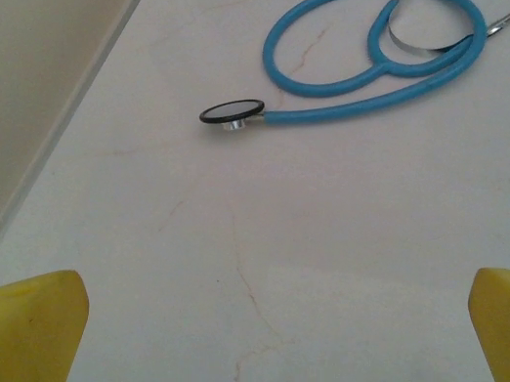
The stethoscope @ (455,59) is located 23.0 cm from the end effector's fingertips.
